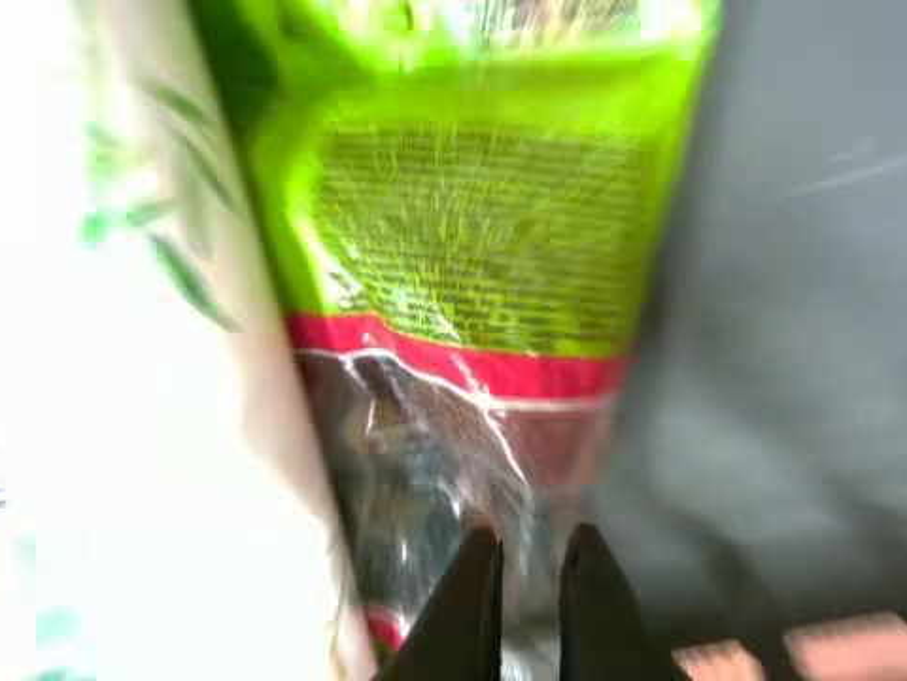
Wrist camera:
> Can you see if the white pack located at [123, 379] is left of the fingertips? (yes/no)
Yes.
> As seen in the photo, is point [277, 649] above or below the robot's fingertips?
Below.
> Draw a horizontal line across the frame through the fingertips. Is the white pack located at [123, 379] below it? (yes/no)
No.
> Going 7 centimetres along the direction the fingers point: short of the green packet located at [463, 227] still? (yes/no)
No.
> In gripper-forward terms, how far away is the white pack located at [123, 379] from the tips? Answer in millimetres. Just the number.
23
